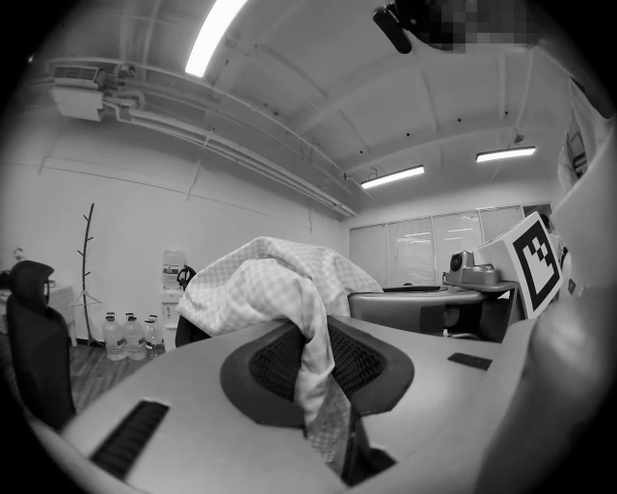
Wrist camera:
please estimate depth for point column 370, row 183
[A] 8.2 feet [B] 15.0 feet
A
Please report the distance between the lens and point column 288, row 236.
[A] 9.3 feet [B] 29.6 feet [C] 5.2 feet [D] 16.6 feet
A
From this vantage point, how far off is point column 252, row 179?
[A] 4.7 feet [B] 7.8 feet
B
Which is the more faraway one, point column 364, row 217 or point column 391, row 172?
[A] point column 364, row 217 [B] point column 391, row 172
A
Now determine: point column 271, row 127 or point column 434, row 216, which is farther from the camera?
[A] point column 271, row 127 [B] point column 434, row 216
B
